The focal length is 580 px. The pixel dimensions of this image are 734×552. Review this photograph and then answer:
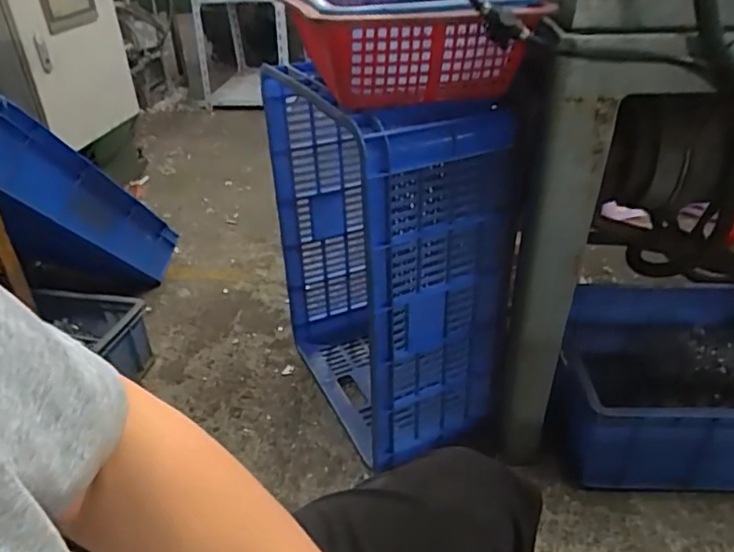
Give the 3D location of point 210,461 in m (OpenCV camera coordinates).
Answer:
(-0.082, 0.097, 0.304)

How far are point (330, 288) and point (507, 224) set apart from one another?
0.549 metres

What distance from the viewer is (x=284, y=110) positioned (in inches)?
40.98

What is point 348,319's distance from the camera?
1.308 metres

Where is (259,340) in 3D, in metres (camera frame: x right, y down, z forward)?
(-0.252, 0.151, 1.356)

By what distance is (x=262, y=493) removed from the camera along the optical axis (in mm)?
318

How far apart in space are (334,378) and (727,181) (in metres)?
0.783

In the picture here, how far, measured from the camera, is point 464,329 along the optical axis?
91.1 centimetres

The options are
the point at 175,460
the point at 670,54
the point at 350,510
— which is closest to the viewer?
the point at 175,460

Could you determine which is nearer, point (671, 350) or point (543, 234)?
point (543, 234)

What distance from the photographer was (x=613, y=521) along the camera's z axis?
904 mm

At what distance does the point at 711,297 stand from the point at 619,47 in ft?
2.313

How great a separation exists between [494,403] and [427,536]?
2.016 feet

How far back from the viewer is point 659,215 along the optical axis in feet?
2.938

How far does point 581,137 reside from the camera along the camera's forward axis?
27.30 inches

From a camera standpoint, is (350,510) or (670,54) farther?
(670,54)

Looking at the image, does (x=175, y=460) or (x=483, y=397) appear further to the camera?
(x=483, y=397)

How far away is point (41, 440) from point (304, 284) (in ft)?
3.242

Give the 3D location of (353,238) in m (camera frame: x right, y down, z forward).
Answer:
(-0.028, -0.078, 1.212)

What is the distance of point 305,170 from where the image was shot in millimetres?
1125

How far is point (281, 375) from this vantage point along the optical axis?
4.059 feet

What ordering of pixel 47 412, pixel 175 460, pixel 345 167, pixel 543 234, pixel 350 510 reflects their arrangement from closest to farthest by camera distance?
pixel 47 412 < pixel 175 460 < pixel 350 510 < pixel 543 234 < pixel 345 167

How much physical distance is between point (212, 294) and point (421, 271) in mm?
850
